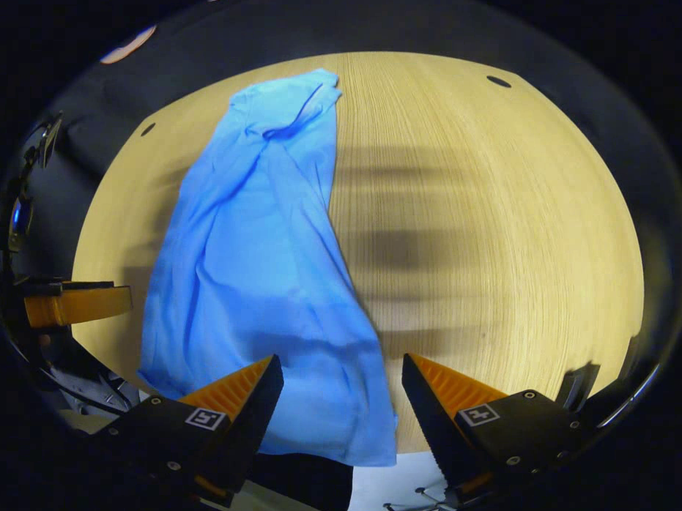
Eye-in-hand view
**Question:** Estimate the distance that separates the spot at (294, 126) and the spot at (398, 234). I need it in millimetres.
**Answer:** Best guess: 183 mm.

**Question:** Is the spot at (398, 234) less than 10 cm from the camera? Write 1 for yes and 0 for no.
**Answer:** 0

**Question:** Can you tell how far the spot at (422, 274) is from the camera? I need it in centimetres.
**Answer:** It's about 17 cm away.

